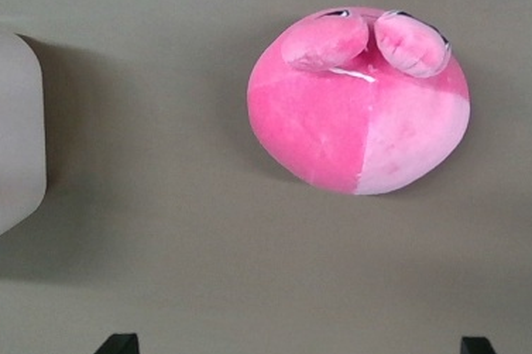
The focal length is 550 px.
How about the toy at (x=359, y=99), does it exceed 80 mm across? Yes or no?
Yes
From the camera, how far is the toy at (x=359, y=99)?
About 397 mm
